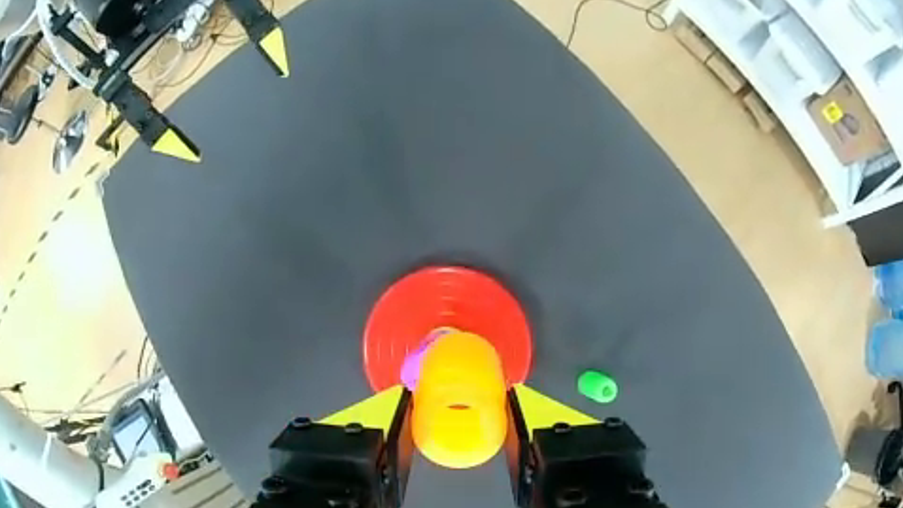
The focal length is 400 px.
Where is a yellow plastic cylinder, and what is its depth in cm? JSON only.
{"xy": [460, 410], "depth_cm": 10.4}
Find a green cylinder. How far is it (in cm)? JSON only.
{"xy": [597, 386], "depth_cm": 35.5}
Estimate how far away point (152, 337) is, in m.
0.396
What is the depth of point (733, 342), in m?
0.410
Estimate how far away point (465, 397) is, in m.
0.106
